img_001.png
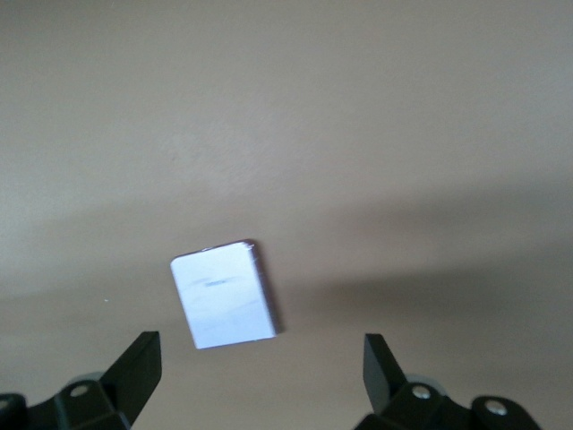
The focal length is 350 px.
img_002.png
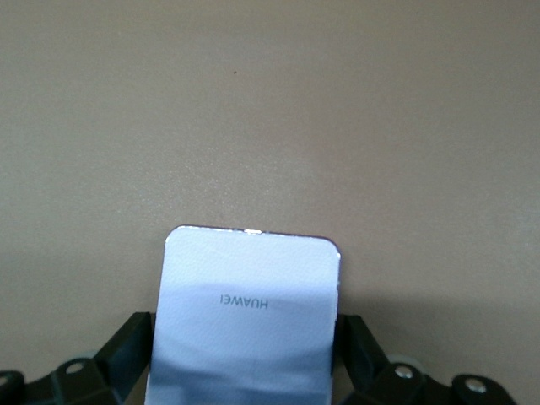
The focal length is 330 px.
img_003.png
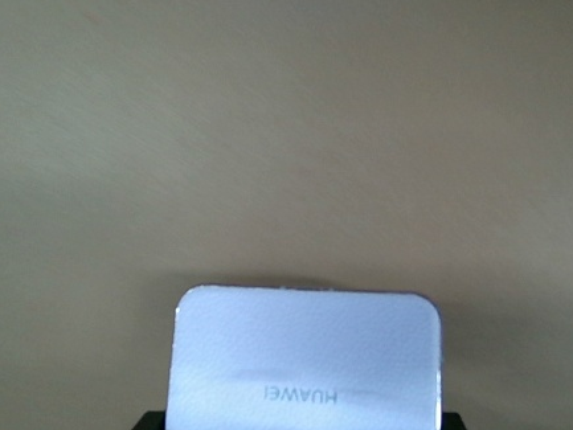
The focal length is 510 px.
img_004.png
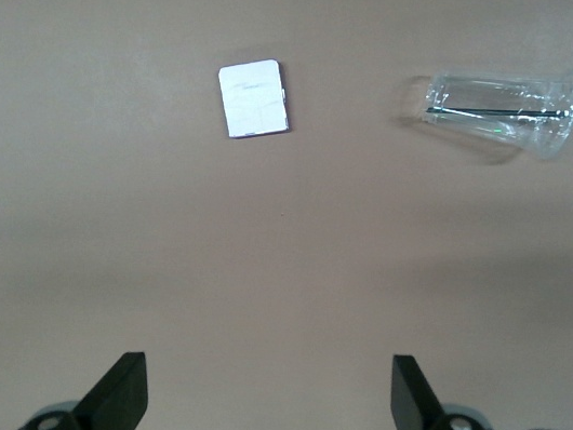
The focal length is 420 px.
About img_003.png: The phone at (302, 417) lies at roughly 13.4 cm from the camera.
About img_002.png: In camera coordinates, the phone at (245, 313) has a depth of 13.4 cm.
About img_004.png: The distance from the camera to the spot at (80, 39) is 53.6 cm.
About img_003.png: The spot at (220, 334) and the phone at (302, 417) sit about 3.2 cm from each other.
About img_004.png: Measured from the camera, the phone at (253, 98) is 52.6 cm away.
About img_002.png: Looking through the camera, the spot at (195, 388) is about 13.1 cm away.
